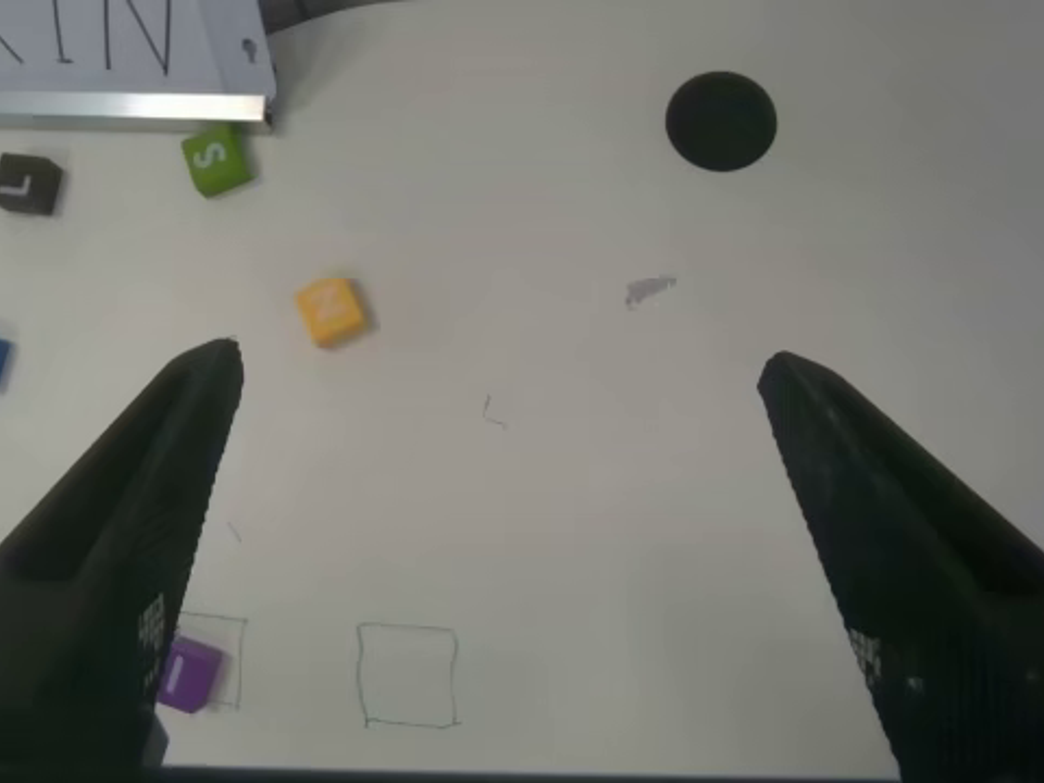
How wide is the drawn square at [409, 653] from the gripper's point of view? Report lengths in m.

Around 0.048 m.

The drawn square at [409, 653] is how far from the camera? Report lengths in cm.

Around 35.3 cm.

